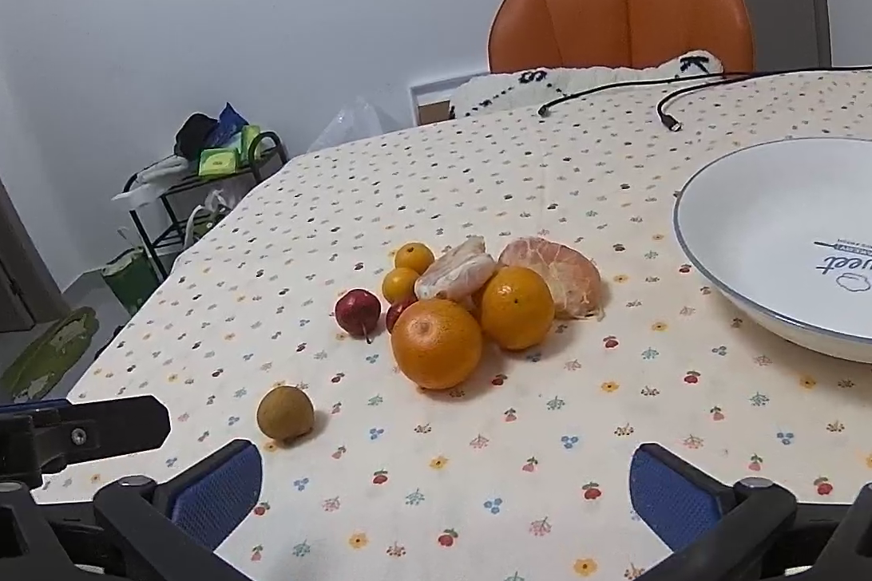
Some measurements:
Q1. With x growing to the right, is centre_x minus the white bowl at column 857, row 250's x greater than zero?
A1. no

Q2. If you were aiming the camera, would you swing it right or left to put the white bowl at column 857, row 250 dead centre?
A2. right

